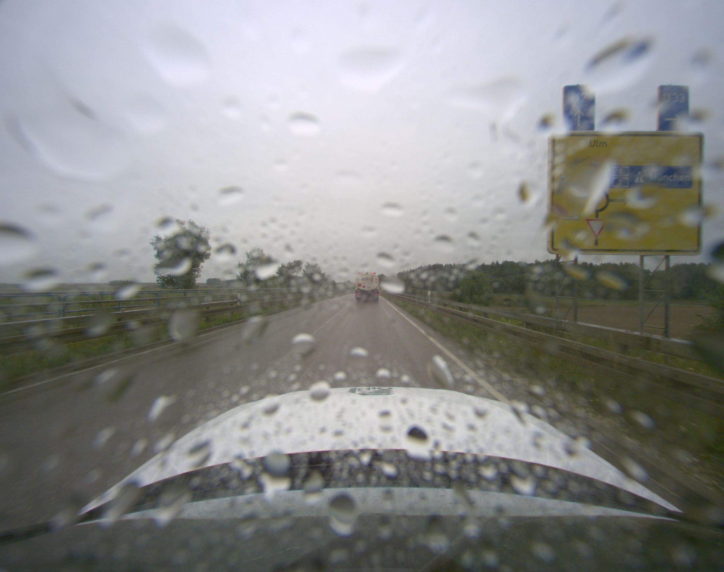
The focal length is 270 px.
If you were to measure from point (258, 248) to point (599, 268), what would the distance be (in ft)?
101

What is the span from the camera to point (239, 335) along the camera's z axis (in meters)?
13.4

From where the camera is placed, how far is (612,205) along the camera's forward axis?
533 cm

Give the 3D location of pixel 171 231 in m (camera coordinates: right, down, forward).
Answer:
(-13.58, -3.66, 18.83)

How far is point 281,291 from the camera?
31.6 m

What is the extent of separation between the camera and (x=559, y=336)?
4.01m

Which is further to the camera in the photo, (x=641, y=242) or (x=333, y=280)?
(x=333, y=280)

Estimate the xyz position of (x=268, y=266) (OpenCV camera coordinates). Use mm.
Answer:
(-11359, -2037, 31249)

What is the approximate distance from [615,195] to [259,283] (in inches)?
1233

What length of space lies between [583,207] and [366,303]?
22.8m

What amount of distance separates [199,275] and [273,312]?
9575mm

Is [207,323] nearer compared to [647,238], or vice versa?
[647,238]

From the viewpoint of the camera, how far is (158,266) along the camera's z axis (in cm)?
1858

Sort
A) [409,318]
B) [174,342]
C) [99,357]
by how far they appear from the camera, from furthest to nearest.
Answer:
[409,318], [174,342], [99,357]

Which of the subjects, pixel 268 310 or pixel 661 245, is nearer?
pixel 661 245

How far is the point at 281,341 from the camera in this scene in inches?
297

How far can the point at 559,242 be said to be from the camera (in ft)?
17.5

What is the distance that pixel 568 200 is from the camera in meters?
5.36

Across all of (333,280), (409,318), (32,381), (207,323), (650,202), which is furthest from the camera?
(333,280)

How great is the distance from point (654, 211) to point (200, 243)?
896 inches

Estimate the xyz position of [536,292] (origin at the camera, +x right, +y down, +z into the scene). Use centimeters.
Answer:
(352, 16, 564)

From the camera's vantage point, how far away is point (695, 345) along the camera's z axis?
641 cm

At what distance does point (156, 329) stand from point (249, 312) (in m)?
5.10
